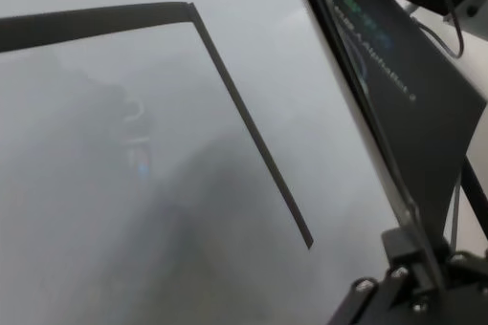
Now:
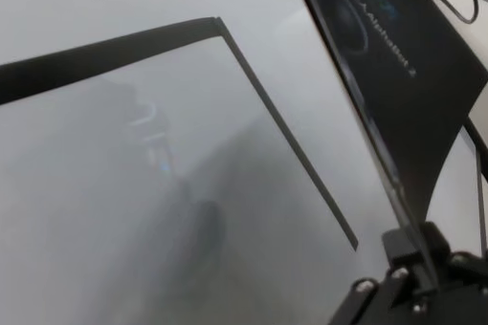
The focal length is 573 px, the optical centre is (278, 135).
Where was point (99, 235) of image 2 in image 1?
out of view
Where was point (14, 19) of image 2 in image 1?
out of view
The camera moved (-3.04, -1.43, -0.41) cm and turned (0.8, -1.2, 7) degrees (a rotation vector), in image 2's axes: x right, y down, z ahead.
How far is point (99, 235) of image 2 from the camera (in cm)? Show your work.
In image 1: out of view, so can't triangulate
Estimated depth ~ 23.2 cm
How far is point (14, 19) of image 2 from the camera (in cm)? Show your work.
In image 1: out of view, so can't triangulate
Estimated depth ~ 24.5 cm
